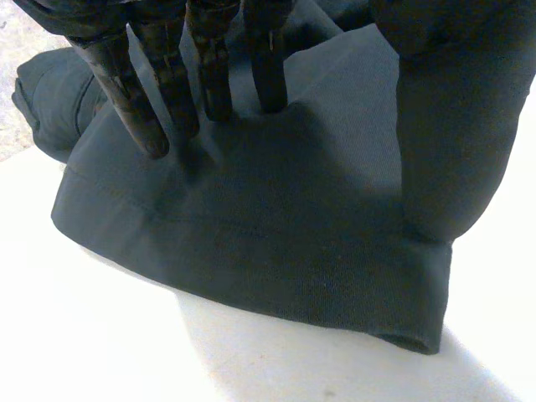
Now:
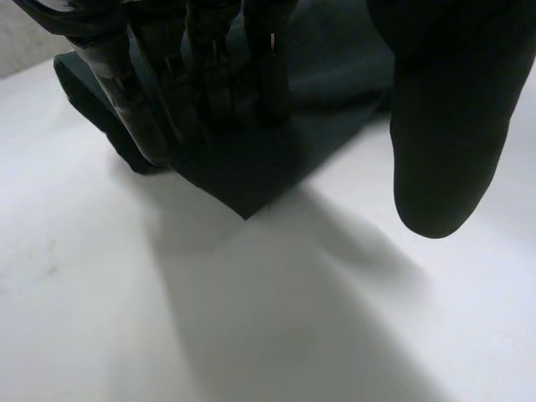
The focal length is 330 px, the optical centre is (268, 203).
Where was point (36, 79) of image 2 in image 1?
[42, 157]
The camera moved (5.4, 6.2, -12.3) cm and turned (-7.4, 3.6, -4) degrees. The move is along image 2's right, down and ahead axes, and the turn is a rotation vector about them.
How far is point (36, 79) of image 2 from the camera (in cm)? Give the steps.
Match in image 1: (42, 157)
Lens distortion: small
Without the rotation = (42, 157) rotated by (7.4, -3.6, 4) degrees = (8, 91)
Disparity in x = 8 - 36 = -28 px
Pixels from centre = 8 - 268 = -260 px
Depth = (focal length * move right - pixels from centre * move ahead) / disparity = (330 * 5.4 - (-260) * (-12.3)) / (-28) = (1782 - 3198) / (-28) = -1416 / (-28) = 50.6 cm
